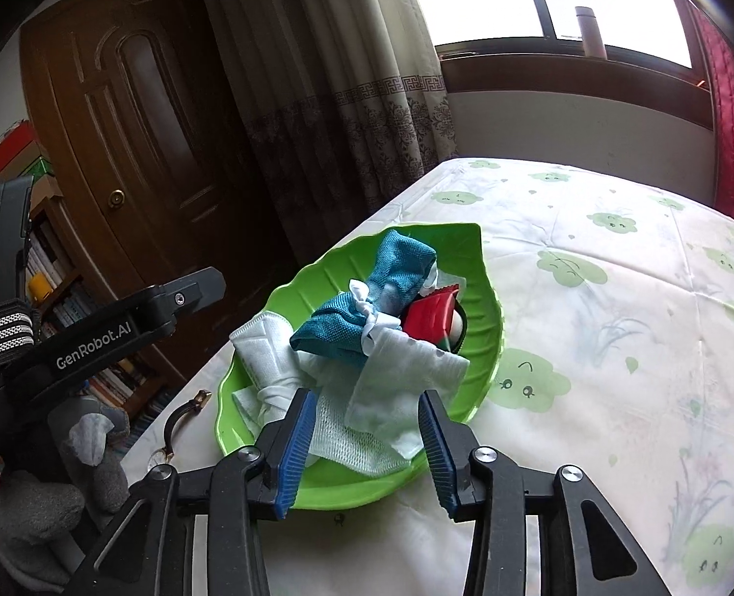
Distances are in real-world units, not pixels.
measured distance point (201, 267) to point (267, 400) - 117.2cm.
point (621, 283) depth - 19.0cm.
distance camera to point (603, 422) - 12.5cm.
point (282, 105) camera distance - 86.1cm.
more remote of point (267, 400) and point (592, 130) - Point (592, 130).
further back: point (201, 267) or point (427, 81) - Point (201, 267).
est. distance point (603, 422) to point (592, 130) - 79.8cm.
